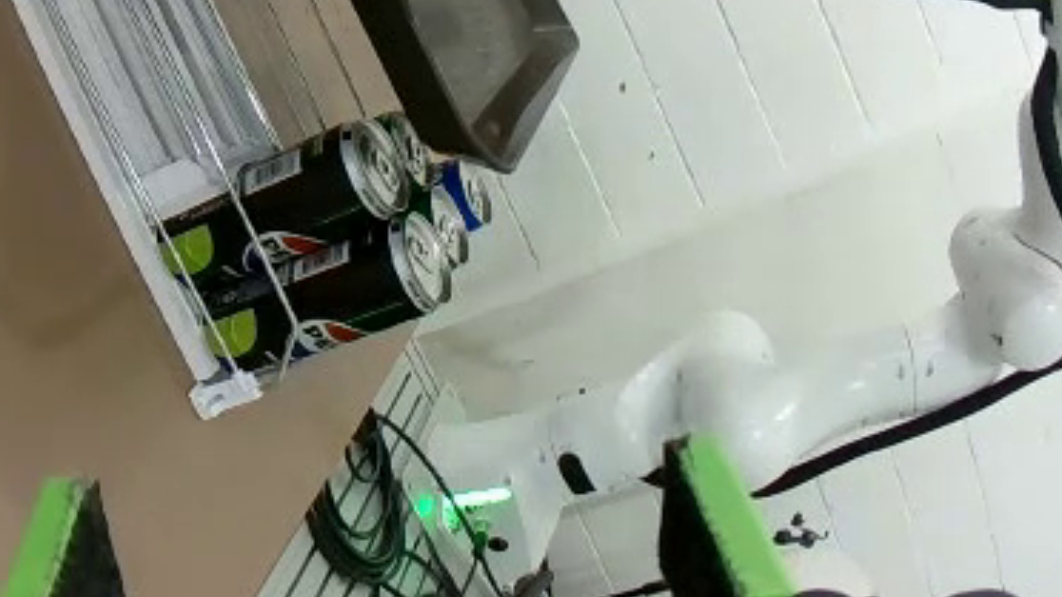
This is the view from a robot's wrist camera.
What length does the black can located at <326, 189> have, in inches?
5.5 inches
